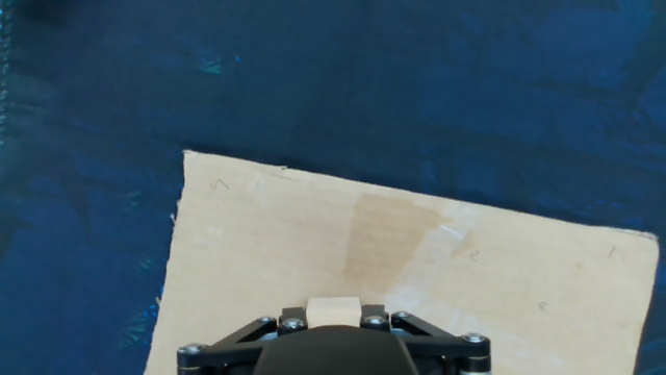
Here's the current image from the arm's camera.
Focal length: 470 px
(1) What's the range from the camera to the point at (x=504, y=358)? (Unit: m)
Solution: Roughly 0.296 m
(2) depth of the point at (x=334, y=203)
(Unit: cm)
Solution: Roughly 29.4 cm
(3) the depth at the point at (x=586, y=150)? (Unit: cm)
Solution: Roughly 29.4 cm
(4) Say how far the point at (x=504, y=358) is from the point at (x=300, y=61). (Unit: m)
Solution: Roughly 0.225 m
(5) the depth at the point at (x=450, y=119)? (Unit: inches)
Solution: Roughly 11.5 in
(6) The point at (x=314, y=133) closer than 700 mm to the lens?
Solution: Yep
